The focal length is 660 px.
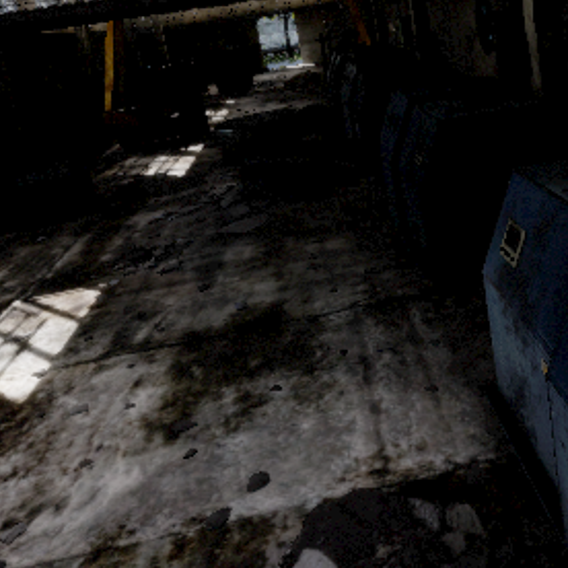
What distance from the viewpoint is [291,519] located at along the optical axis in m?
4.62

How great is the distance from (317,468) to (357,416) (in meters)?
0.59

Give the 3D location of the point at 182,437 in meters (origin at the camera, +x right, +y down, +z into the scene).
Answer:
(-0.75, 1.13, 5.76)

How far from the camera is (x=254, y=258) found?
9.31 metres

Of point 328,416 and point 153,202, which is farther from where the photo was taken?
point 153,202

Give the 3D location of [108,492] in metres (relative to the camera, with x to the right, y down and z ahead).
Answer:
(-1.19, 1.39, 5.34)

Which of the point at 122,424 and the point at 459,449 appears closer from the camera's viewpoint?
the point at 459,449

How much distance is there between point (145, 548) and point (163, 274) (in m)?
5.07

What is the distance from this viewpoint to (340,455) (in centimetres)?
507

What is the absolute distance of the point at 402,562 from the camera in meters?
4.01

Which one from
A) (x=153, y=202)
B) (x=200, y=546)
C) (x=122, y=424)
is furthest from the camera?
(x=153, y=202)

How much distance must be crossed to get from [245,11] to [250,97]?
1893 centimetres

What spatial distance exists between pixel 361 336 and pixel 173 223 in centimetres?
604

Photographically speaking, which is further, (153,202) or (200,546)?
(153,202)

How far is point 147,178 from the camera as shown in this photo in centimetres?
1442

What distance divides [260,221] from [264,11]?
3911cm

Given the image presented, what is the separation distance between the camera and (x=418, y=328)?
6.49 metres

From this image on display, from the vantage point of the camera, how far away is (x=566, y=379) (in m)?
3.27

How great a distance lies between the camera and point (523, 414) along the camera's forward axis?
4572mm

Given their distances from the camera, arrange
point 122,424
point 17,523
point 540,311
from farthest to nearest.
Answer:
point 122,424 → point 17,523 → point 540,311

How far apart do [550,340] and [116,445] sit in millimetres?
3647

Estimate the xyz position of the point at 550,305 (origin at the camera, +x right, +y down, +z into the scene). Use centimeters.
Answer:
(154, 12, 373)

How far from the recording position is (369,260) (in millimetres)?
8368
